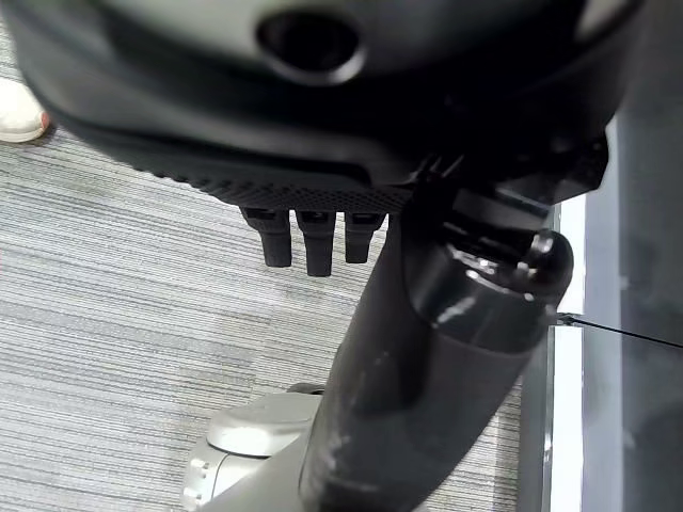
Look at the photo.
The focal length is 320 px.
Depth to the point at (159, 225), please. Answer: 554 millimeters.
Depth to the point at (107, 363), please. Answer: 502 millimeters.
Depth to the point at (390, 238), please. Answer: 70 millimeters.
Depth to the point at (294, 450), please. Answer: 136 millimeters.
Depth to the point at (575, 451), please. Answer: 433 millimeters.
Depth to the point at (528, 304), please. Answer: 57 millimeters.
